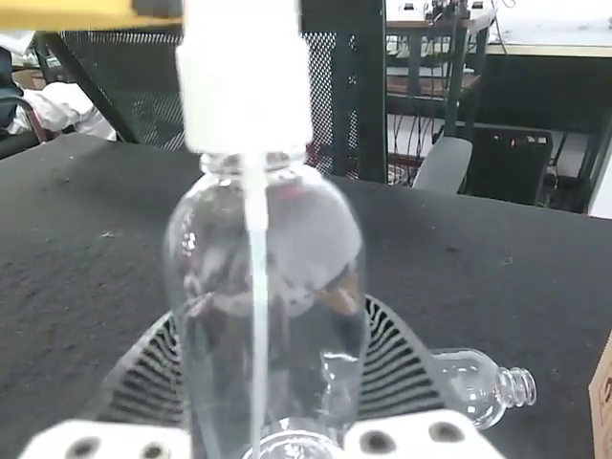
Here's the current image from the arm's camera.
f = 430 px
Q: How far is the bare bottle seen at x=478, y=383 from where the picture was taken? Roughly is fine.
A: 227 millimeters
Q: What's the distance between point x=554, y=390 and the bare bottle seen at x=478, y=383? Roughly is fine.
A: 44 millimeters
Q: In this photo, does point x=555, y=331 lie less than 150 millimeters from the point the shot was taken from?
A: no
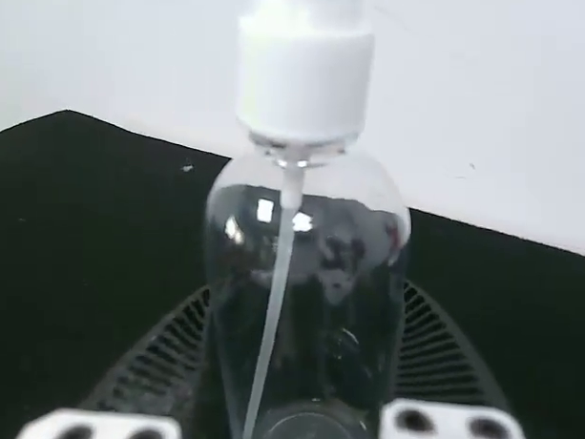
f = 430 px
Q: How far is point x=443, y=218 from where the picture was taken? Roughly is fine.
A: 242 millimeters
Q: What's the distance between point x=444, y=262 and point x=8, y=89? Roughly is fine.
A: 493 millimeters
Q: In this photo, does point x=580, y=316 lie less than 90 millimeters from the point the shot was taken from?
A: no
